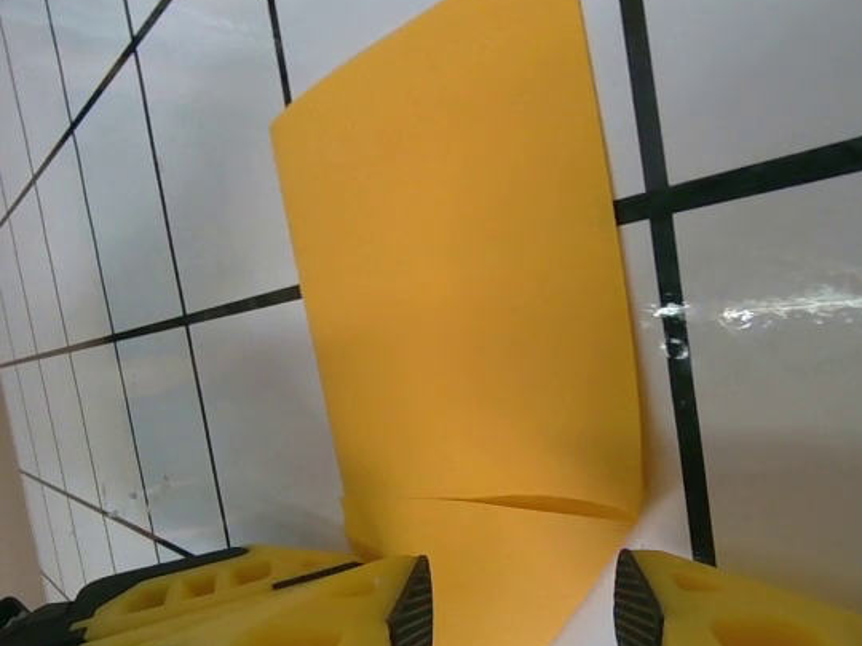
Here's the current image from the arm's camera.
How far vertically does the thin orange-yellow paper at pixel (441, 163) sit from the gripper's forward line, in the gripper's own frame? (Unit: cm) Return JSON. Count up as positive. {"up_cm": 5.1}
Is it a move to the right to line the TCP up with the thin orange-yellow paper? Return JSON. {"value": false}
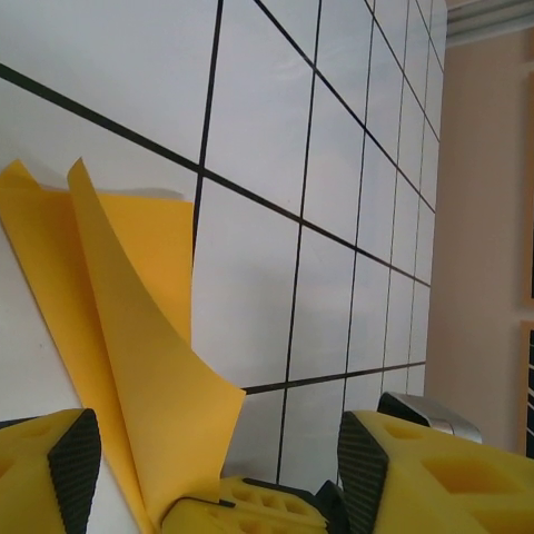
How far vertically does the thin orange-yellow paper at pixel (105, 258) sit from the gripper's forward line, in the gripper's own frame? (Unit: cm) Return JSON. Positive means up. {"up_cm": 1.8}
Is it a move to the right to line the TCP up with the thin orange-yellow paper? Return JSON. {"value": false}
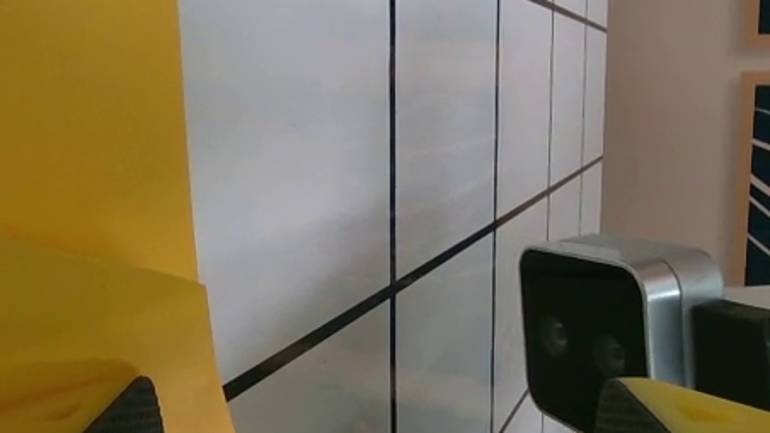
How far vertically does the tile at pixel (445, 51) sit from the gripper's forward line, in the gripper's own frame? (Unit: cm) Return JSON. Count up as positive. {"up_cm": 0.5}
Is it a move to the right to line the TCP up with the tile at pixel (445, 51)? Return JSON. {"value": true}
